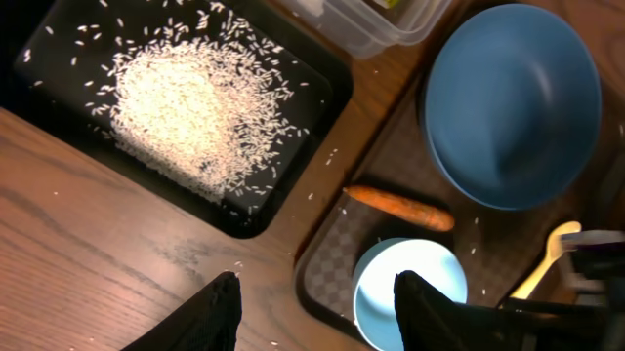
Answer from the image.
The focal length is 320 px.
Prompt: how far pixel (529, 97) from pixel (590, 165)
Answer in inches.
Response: They're about 5.0 in apart.

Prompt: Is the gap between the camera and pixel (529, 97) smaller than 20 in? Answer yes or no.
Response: Yes

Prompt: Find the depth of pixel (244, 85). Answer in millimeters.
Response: Depth: 307 mm.

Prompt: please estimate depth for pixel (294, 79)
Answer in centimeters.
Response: Its depth is about 31.6 cm.

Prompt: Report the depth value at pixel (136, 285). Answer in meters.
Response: I'd estimate 0.307 m.

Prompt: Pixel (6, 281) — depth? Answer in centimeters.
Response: It's about 28.6 cm away.

